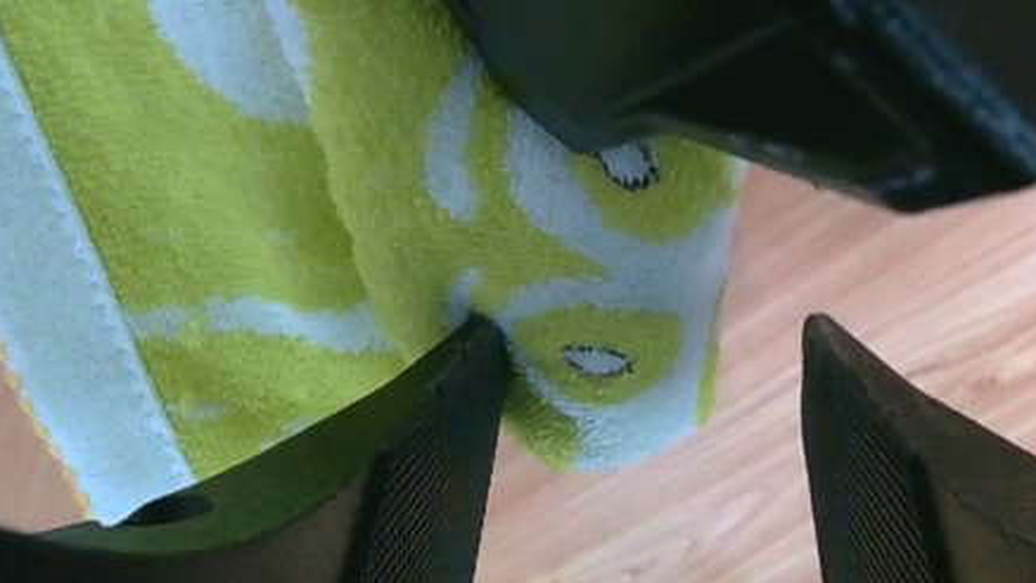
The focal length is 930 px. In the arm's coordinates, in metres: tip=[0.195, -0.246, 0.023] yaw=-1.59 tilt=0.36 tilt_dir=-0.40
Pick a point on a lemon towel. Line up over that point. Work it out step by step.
Lemon towel: pixel (221, 167)
Spot straight below the gripper: (648, 342)
Error right in the picture ≈ -0.059 m
Error up in the picture ≈ 0.035 m
Picture right, in the arm's axes = (cos(yaw), sin(yaw)) = (cos(-1.59), sin(-1.59)) = (-0.019, -1.000)
Picture up, in the arm's axes = (-sin(yaw), cos(yaw)) = (1.000, -0.019)
Move = error right × picture right + error up × picture up = -0.059 × (-0.019, -1.000) + 0.035 × (1.000, -0.019) = (0.036, 0.058) m
Target = tip + move = (0.195, -0.246) + (0.036, 0.058) = (0.231, -0.188) m
Length of the move = √(0.036² + 0.058²) = 0.068 m
Lined up before the move (within 0.02 m)? 0.068 ≥ 0.02, so no
